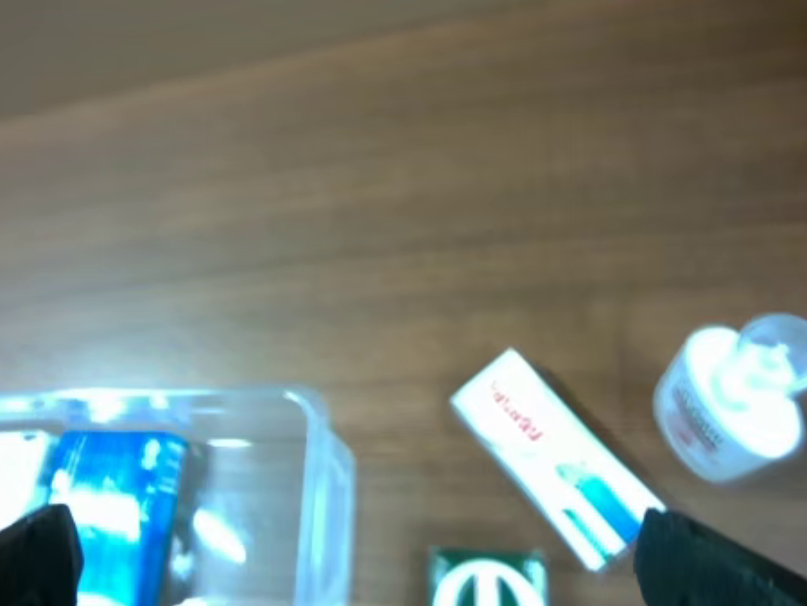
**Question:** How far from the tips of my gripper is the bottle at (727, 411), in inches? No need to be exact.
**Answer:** 8 in

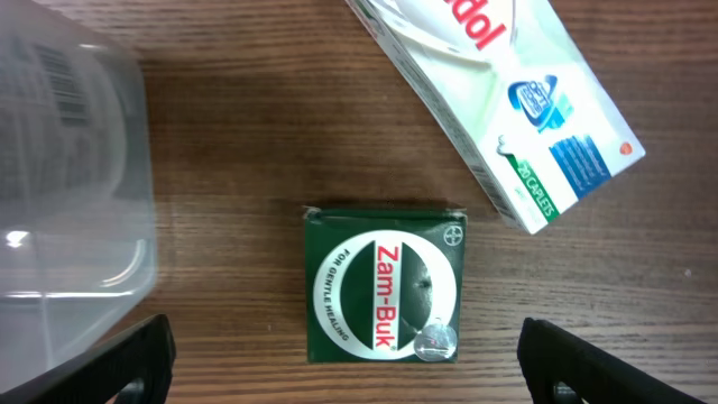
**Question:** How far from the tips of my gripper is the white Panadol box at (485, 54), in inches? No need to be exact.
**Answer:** 4 in

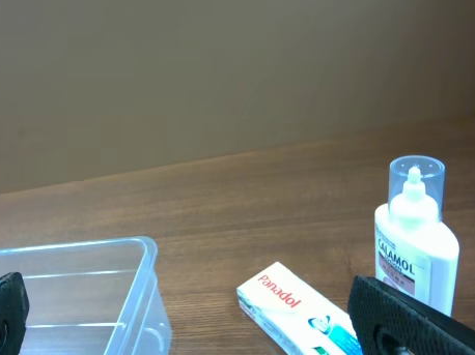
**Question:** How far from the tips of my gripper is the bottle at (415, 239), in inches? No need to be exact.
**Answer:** 7 in

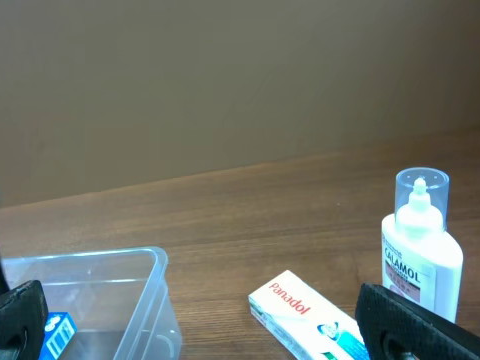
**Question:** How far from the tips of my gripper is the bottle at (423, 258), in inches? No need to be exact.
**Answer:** 7 in

